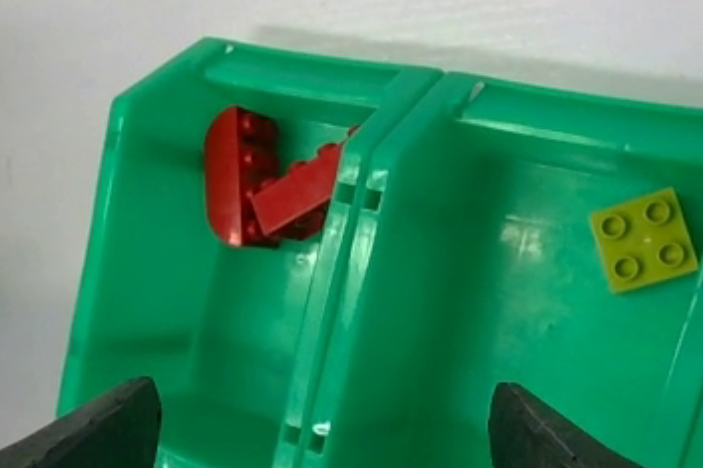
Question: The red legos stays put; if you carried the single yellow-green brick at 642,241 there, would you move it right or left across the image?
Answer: left

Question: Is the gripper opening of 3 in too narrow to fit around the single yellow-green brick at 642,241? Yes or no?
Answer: No

